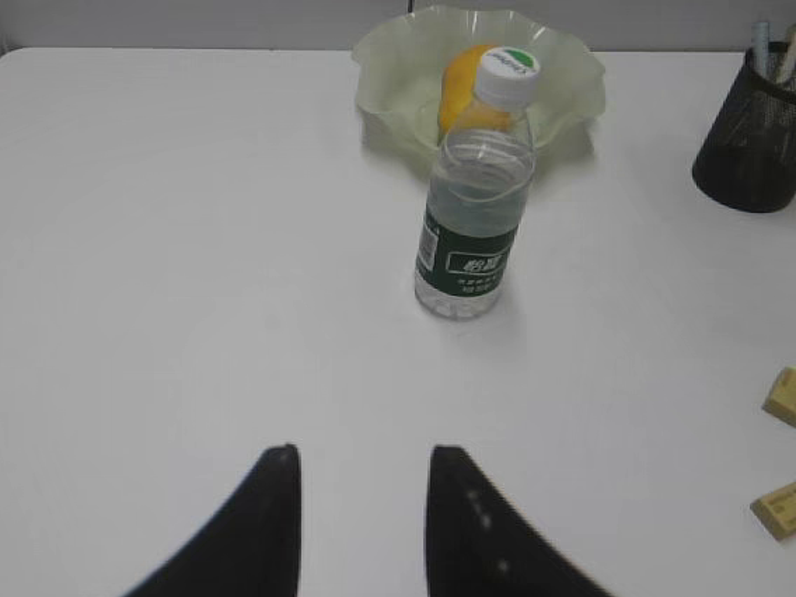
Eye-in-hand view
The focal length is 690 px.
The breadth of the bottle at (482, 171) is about 0.053 metres.
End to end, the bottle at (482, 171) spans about 0.167 metres.
